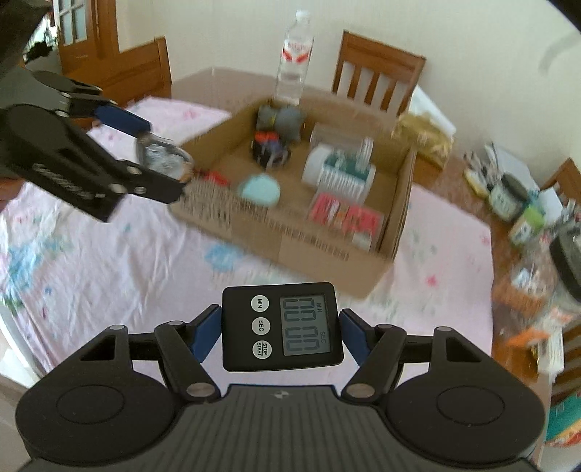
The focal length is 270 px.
Camera-to-point at (280, 296) range?
about 5.5 inches
How far is the point at (472, 236) from me, looking through this camera?
about 14.0 inches
Give me the depth of the point at (316, 76).
about 44.7 inches
depth of the point at (126, 73) relative to the point at (312, 328), how much more
about 14.0 inches
Which is at a greater distance from the camera, the point at (408, 321) or the point at (252, 118)?
the point at (252, 118)
Please determine how far apart the point at (316, 76) and the point at (126, 73) are.
about 37.5 inches
